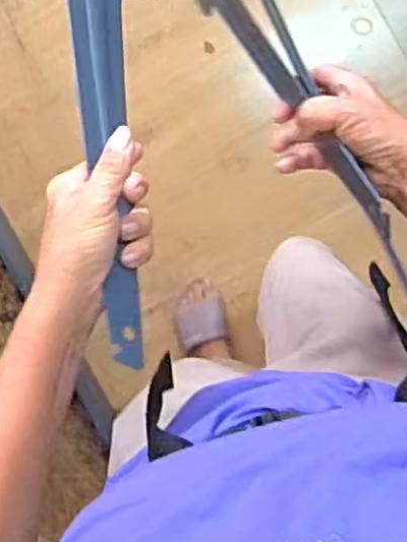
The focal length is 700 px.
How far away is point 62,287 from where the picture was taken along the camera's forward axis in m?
0.406

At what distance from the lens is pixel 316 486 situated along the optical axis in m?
0.304

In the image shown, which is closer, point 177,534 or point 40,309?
point 177,534

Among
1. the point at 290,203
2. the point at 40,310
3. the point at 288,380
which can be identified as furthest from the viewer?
the point at 290,203

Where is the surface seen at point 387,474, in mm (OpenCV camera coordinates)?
(75, 84, 301)

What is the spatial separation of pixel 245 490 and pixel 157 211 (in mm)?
965

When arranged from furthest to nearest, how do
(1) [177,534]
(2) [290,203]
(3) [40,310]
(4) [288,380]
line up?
(2) [290,203], (4) [288,380], (3) [40,310], (1) [177,534]

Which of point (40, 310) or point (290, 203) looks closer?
point (40, 310)

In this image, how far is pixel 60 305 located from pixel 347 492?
19.2cm

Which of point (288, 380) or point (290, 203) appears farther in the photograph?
point (290, 203)

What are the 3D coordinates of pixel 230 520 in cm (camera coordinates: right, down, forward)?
(1.0, 10.3, 29.7)

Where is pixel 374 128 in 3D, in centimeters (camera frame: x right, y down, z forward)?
(11.1, -9.3, 46.1)

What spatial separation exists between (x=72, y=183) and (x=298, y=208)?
0.808 meters

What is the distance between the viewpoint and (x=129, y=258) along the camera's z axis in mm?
448

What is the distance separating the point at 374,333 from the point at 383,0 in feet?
2.709

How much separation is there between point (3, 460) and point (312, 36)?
1061 millimetres

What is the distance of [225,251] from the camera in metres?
1.243

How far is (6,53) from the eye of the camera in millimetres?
1219

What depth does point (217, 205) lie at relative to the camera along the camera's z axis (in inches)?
49.08

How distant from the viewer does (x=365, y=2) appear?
1.224 meters

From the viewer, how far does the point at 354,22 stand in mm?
1233

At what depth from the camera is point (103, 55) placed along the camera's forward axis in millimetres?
484
